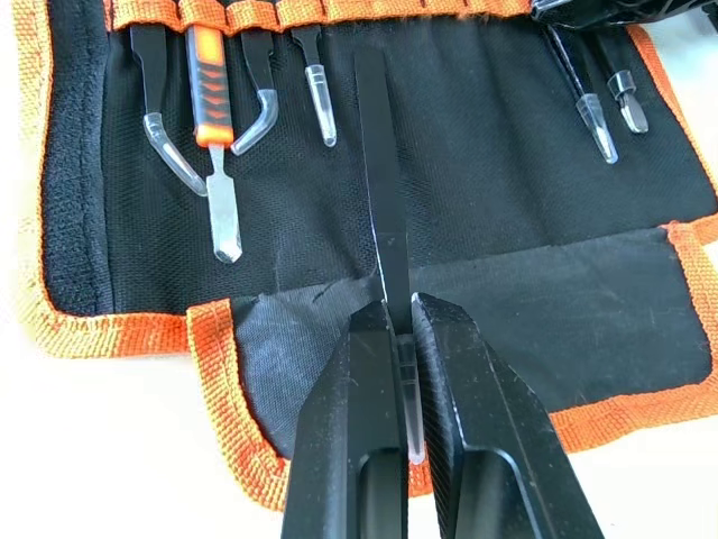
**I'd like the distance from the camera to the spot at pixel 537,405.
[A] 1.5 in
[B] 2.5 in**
B

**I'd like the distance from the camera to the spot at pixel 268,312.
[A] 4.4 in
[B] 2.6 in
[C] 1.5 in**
A

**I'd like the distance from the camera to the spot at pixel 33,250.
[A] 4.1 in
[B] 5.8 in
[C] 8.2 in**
A

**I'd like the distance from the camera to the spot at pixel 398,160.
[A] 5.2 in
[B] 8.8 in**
A

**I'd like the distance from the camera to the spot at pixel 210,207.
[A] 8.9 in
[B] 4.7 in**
B

